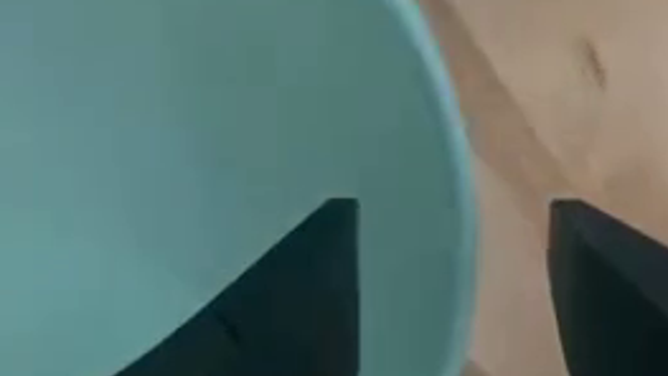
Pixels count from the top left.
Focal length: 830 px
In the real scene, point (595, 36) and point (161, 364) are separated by 13.0 cm, point to point.
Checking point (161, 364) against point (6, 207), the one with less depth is point (161, 364).
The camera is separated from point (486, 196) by 18.6 cm.
